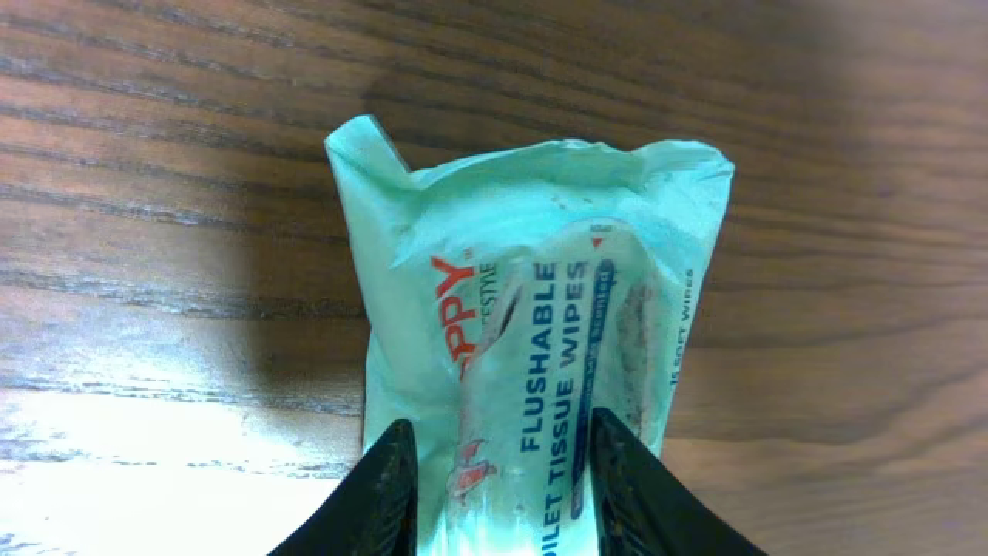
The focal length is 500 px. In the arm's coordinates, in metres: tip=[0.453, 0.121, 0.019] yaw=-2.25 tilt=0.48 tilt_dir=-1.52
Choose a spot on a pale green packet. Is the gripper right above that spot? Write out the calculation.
Pale green packet: at (502, 247)
Where the gripper would land: (488, 459)
Error right in the picture ≈ 0.001 m
Error up in the picture ≈ 0.040 m
Picture right, in the arm's axes = (cos(yaw), sin(yaw)) = (cos(-2.25), sin(-2.25)) = (-0.628, -0.778)
Picture up, in the arm's axes = (-sin(yaw), cos(yaw)) = (0.778, -0.628)
Move = error right × picture right + error up × picture up = 0.001 × (-0.628, -0.778) + 0.040 × (0.778, -0.628) = (0.030, -0.026) m
New position = tip + move = (0.453, 0.121) + (0.030, -0.026) = (0.483, 0.095) m
Distance to move = √(0.030² + (-0.026)²) = 0.040 m
Lined up (within 0.02 m)? 0.040 ≥ 0.02, so no
